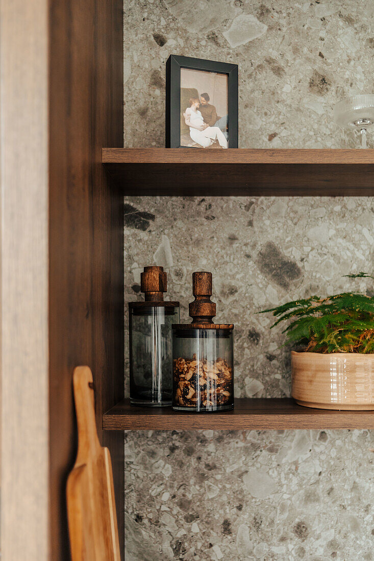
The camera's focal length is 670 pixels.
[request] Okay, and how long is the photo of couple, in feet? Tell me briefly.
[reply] My estimate is 0.5 ft.
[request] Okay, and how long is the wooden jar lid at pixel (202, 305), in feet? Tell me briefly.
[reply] My estimate is 0.3 ft.
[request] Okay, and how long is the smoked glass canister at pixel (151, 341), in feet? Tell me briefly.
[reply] My estimate is 0.8 ft.
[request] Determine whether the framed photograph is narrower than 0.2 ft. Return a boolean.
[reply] False
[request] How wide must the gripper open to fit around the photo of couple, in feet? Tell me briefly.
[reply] I'd put it at 0.3 ft.
